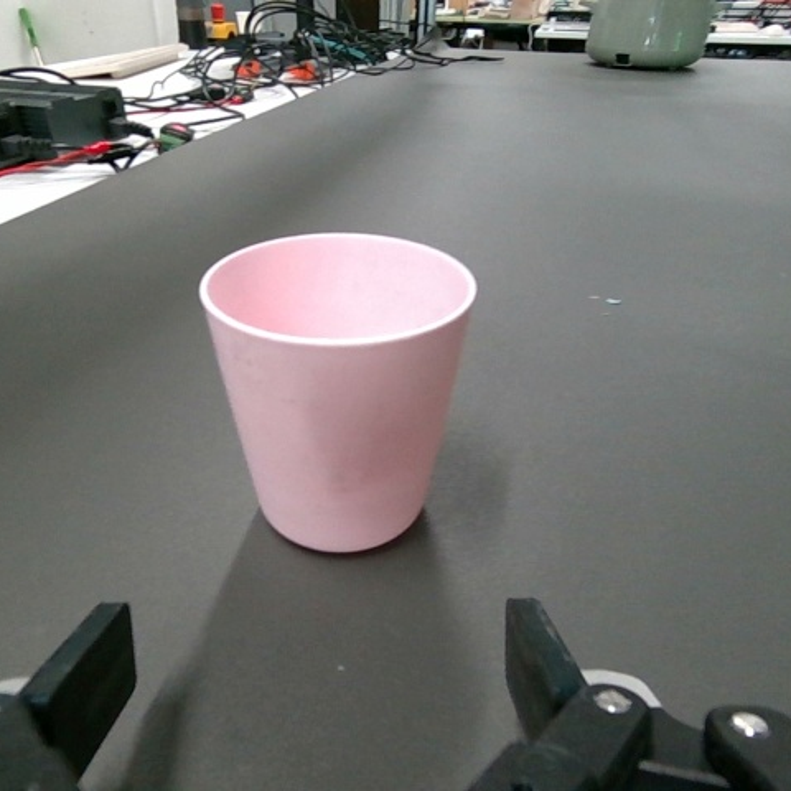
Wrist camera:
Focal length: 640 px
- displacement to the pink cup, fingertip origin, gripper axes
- 0.1 centimetres left, 6.2 centimetres up and 0.0 centimetres forward in the hand's frame.
